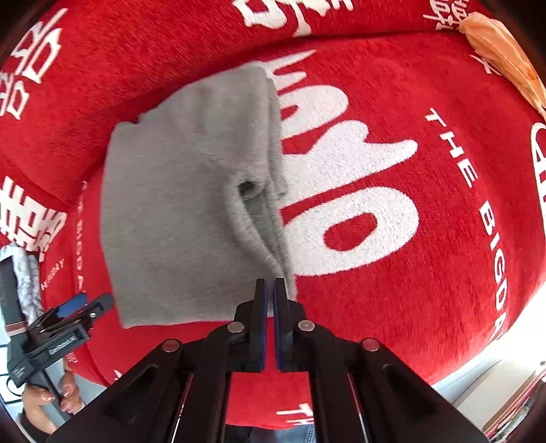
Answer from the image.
Q1. Tell me if point (331, 209) is nearer to the camera than 77 millimeters.
A1. Nope.

Q2. Less than 300 millimeters between the lens and point (386, 335)?
A2. Yep.

Q3. In this picture, how far from the camera is point (183, 259)? A rough figure will do.
A3. Around 158 millimeters.

Q4. What distance is point (349, 298) from the camera at? A rough figure will do.
A4. Somewhere near 151 millimeters.

Q5. distance from point (331, 209) to point (335, 222)? A rough figure will do.
A5. About 10 millimeters.

Q6. Point (245, 314) — depth? A rough figure will do.
A6. Roughly 91 millimeters.

Q7. What is the distance between the camera and point (335, 222)? A rough figure will do.
A7. It's roughly 161 millimeters from the lens.

